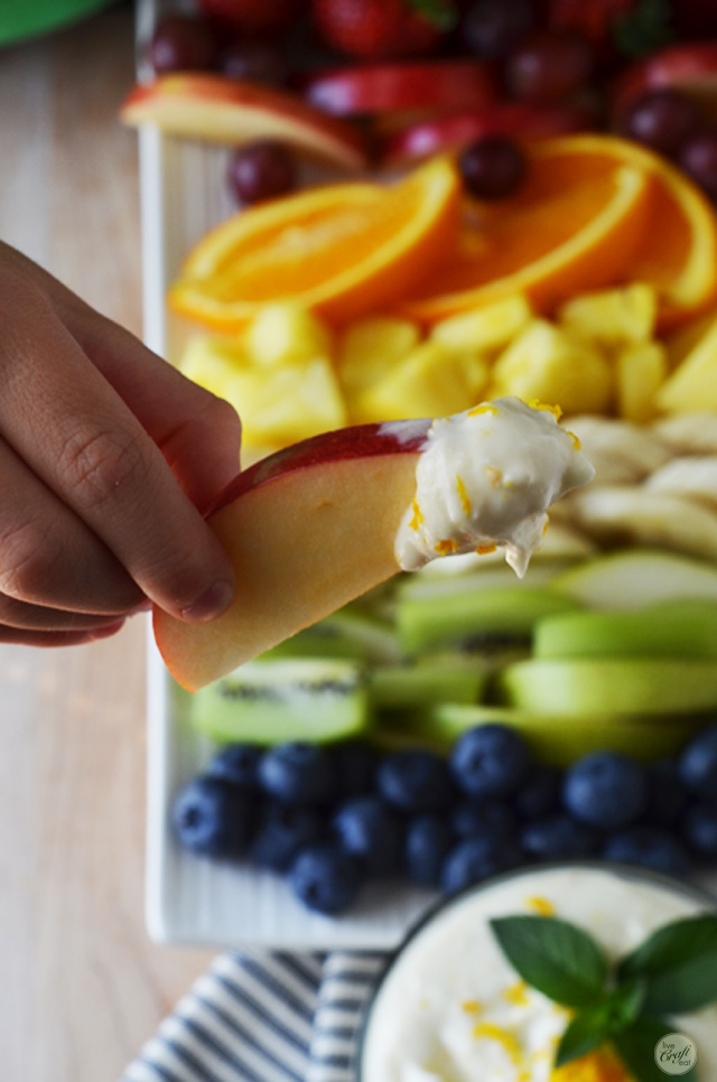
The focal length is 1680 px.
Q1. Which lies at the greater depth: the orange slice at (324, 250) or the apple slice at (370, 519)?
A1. The orange slice

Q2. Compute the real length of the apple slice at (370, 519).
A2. 71 mm

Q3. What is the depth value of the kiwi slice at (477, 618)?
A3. 393 mm

